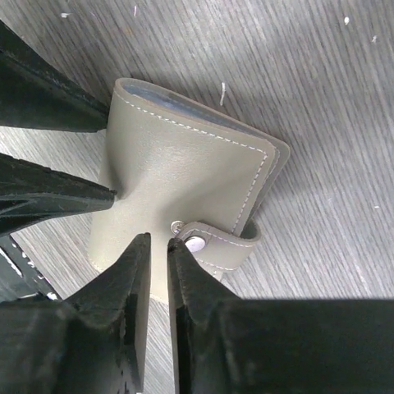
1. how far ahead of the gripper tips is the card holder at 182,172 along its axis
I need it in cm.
1.8cm
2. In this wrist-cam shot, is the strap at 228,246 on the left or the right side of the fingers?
right
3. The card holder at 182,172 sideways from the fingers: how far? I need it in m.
0.010m to the right
